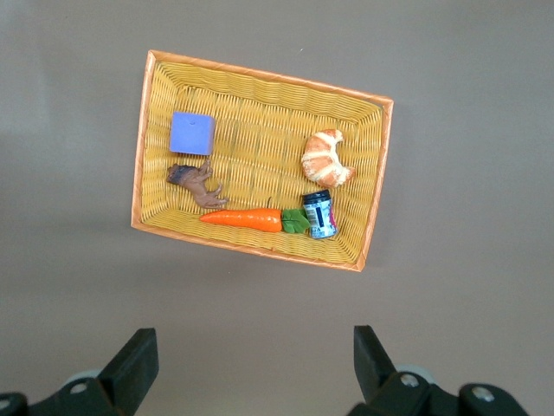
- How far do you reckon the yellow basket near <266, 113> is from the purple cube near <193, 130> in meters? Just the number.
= 0.131
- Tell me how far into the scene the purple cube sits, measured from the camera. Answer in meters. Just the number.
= 0.520
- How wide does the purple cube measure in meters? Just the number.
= 0.066
